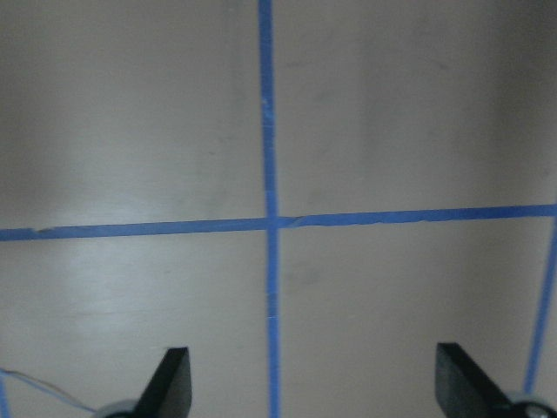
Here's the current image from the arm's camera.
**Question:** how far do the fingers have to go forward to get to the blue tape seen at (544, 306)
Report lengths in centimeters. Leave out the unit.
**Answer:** 19.7

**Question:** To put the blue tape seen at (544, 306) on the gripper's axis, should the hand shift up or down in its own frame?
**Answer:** down

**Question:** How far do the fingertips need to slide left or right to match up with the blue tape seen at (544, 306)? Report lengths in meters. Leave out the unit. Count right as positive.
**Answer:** +0.222

